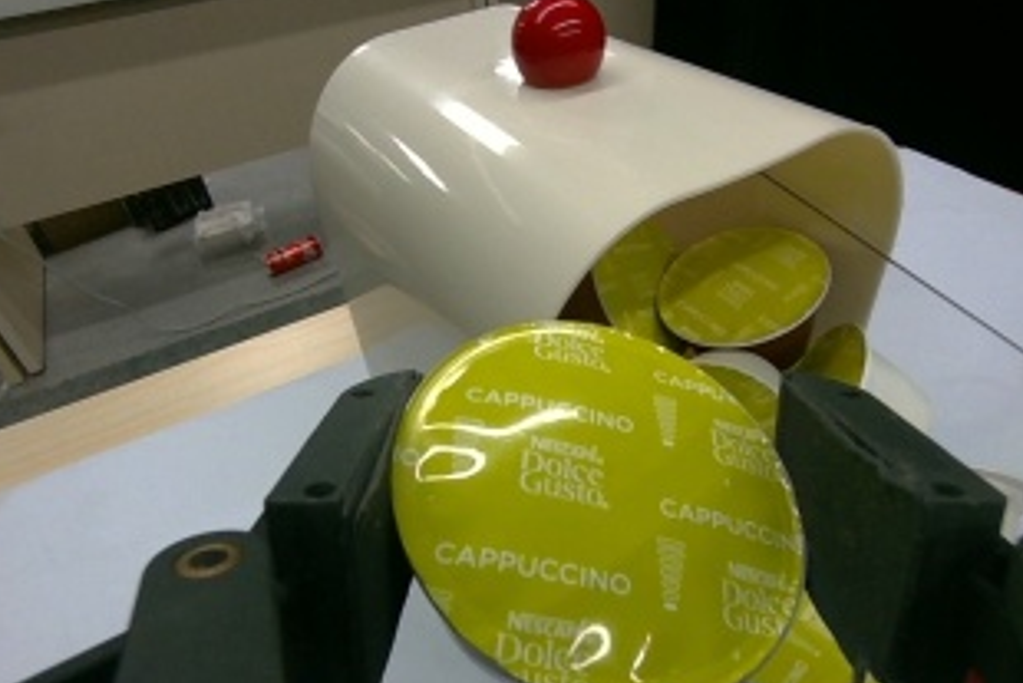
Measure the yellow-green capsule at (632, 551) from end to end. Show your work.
Actual size ≈ 5.2 cm
Endpoints: (445, 364), (753, 672)
Size in pixels = sqrt((753 - 445)^2 + (672 - 364)^2) = 436 px
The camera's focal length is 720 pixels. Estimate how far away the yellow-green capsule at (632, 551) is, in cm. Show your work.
Depth = focal length * actual size / size in pixels = 720 * 5.2 / 436 = 8.6 cm
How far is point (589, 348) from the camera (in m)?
0.096
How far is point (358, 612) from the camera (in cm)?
7.1
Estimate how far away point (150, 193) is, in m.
2.009
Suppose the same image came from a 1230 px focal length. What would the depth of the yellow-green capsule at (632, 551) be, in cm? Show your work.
Depth = focal length * actual size / size in pixels = 1230 * 5.2 / 436 = 14.7 cm
